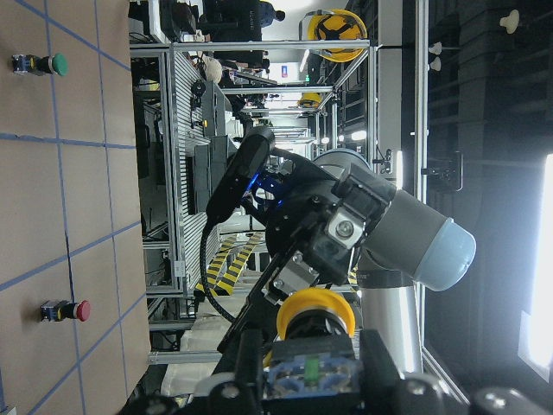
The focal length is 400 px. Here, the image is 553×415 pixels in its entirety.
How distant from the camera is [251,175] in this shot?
0.310 meters

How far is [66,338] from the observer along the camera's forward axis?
0.829 meters

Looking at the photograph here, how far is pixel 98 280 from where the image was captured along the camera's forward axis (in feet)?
3.249

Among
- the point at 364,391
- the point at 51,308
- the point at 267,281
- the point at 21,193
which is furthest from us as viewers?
the point at 51,308

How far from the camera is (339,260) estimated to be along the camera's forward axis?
255mm

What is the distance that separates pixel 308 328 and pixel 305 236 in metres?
0.110

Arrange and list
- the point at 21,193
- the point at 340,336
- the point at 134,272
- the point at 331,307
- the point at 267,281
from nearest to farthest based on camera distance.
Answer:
the point at 340,336 → the point at 331,307 → the point at 267,281 → the point at 21,193 → the point at 134,272

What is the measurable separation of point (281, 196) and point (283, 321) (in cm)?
13.2

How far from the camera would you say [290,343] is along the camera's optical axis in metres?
0.148

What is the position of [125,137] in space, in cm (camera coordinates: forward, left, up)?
(118.6, 46.2, 20.5)

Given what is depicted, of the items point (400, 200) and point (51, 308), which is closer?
point (400, 200)

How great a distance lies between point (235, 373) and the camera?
0.124 meters

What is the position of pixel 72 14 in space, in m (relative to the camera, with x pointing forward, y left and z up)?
(0.881, 0.462, 0.422)

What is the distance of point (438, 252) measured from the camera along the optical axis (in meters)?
0.408

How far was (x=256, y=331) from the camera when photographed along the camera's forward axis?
15.2 centimetres

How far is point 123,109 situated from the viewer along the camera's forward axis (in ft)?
3.880

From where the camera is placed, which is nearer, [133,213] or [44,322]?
[44,322]

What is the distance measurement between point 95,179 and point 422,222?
0.833 meters

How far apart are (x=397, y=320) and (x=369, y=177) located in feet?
0.927

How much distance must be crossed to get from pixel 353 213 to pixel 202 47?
1.861 metres

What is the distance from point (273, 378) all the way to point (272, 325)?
0.484 feet

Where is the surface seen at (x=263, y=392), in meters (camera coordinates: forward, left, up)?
(0.124, 0.006, -0.057)

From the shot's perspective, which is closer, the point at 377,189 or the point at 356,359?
the point at 356,359
